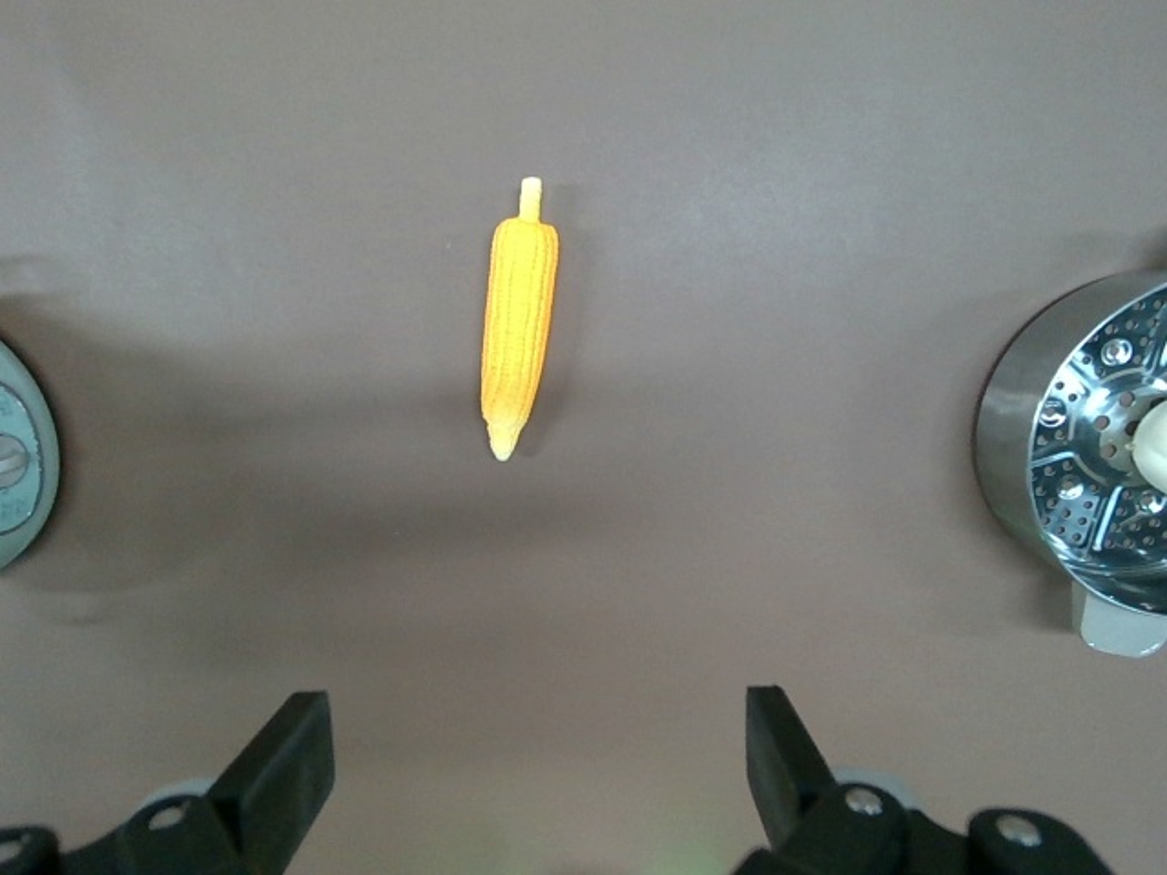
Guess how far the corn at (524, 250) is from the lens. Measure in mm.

504 mm.

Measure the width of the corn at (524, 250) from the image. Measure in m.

0.048 m.

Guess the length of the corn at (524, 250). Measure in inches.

8.3 in.

